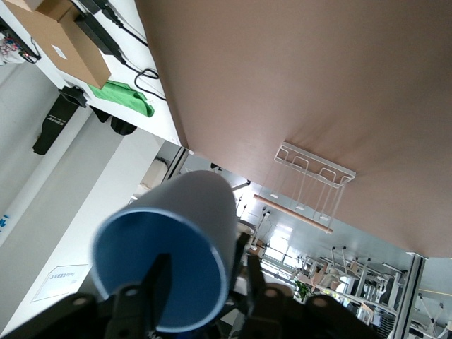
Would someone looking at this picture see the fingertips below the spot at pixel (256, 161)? yes
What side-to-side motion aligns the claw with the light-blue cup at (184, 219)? 1.2 cm left
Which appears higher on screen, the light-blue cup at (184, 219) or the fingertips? the light-blue cup at (184, 219)
